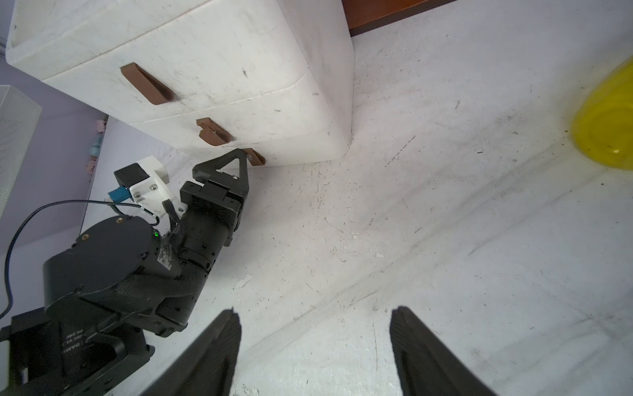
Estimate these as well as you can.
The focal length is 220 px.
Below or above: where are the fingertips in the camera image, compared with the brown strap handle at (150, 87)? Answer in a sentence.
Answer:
The fingertips appear below the brown strap handle at (150, 87) in the camera image.
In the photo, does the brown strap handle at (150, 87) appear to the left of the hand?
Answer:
yes
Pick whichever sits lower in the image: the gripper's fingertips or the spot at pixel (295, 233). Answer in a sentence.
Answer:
The gripper's fingertips are lower in the image.
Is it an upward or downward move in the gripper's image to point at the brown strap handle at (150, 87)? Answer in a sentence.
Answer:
In image space, the end effector points at the brown strap handle at (150, 87) after moving up.
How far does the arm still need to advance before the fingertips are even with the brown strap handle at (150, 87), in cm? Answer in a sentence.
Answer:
Ignoring sideways offset, the brown strap handle at (150, 87) is ahead of the fingertips along the tool axis by 13.7 centimetres.
